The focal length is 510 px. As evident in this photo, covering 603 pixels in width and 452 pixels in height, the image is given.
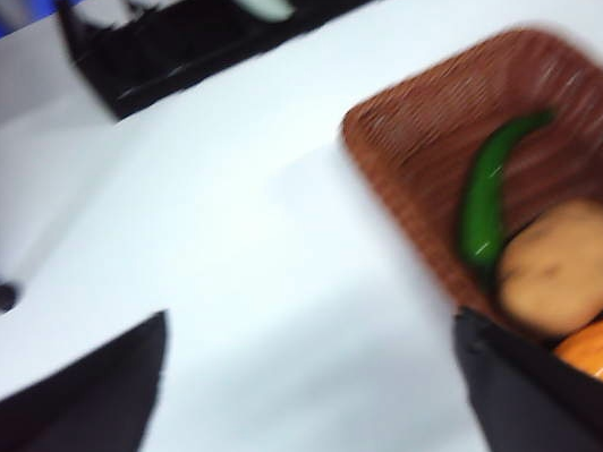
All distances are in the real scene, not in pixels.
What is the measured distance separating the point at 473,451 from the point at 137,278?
28.9 cm

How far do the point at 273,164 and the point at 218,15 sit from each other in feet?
0.67

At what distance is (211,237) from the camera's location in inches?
17.49

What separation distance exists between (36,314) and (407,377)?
0.31 meters

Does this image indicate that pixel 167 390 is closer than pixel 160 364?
No

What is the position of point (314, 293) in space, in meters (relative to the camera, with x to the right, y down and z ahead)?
(0.010, 0.053, 0.400)

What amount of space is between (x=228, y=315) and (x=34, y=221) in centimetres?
22.4

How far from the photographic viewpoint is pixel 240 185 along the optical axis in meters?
0.47

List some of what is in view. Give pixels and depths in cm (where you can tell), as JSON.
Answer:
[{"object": "basket", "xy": [395, 167]}, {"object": "green cucumber", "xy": [485, 193], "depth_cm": 36.8}, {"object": "tan potato", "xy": [565, 269], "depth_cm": 29.4}]

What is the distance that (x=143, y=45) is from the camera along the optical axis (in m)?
0.56

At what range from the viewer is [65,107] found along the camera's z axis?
0.56 meters

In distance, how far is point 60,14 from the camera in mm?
515

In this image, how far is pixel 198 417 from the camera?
1.223 ft

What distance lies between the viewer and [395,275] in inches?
15.50

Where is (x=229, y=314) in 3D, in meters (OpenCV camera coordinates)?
(-0.056, 0.070, 0.406)

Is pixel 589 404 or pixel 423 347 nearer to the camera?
pixel 589 404

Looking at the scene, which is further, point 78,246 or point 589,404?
point 78,246

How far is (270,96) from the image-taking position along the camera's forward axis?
0.51m
